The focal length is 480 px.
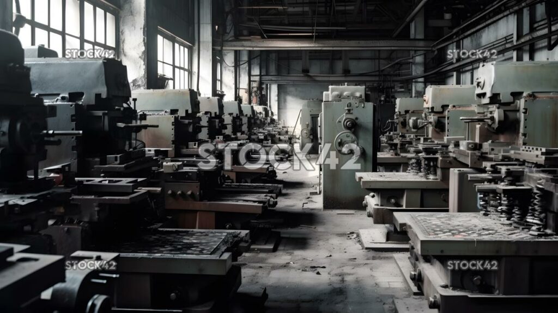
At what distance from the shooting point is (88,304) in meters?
1.33

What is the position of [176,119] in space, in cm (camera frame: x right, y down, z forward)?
(-105, -38, 494)

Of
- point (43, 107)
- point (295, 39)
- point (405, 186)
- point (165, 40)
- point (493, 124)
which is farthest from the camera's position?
point (295, 39)

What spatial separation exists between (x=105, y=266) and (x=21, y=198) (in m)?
0.52

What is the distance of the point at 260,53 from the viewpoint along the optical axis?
17203 mm

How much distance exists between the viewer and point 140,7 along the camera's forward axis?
701 cm

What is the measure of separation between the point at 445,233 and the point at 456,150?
1515 millimetres

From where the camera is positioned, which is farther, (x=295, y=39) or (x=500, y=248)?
(x=295, y=39)

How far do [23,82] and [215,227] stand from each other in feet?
8.55

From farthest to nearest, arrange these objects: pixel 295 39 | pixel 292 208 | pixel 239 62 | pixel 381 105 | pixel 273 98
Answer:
pixel 273 98
pixel 239 62
pixel 381 105
pixel 295 39
pixel 292 208

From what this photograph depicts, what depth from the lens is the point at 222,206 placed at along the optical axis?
4262mm

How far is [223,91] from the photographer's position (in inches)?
508

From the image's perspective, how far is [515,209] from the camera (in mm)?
2510

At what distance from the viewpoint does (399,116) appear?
8273 millimetres

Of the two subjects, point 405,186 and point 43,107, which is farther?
point 405,186

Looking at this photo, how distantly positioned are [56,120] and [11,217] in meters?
1.17

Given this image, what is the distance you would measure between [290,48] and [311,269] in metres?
7.37

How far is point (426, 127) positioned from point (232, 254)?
4429 mm

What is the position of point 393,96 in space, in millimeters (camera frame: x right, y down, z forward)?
(3504, -1839, 14688)

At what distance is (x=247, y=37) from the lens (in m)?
11.5

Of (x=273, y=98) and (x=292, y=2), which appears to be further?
(x=273, y=98)

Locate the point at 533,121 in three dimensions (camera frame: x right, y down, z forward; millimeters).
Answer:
(1693, -230, 3195)

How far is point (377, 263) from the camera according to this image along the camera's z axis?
4.09 m
